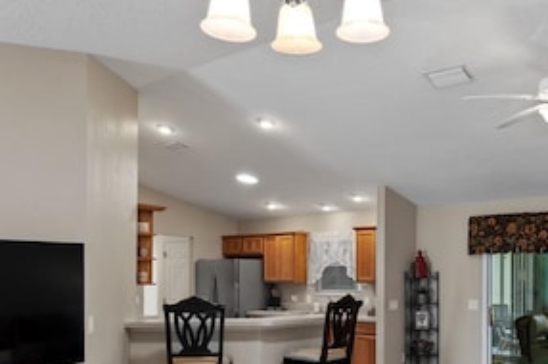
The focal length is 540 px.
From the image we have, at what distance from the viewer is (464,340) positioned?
6223 millimetres

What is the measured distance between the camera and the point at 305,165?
6106 millimetres

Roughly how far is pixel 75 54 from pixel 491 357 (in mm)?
5192

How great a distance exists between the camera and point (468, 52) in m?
3.48

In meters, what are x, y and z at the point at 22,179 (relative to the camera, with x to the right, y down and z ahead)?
(-1.54, 0.02, 3.79)

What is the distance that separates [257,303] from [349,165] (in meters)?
3.21

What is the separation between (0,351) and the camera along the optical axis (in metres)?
3.21

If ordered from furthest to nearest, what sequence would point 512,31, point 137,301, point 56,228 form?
point 137,301
point 56,228
point 512,31

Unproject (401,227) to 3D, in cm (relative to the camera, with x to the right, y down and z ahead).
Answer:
(159, 56, 655)

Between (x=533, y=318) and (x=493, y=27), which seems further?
(x=533, y=318)

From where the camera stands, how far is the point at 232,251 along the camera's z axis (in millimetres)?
8734

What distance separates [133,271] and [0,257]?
5.03 ft

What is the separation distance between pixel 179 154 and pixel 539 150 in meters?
3.84

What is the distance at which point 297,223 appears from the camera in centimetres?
828

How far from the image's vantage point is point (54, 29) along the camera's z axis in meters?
3.60

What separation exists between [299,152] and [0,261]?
3138mm

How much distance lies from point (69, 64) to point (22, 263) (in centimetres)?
141

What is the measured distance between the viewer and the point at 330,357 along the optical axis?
4732mm

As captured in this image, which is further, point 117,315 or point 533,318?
point 533,318

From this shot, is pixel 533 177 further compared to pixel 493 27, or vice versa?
pixel 533 177

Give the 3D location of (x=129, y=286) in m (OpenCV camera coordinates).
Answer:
(-1.17, 0.90, 4.72)

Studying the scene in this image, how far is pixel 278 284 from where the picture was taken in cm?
838

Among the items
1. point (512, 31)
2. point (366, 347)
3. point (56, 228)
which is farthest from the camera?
point (366, 347)
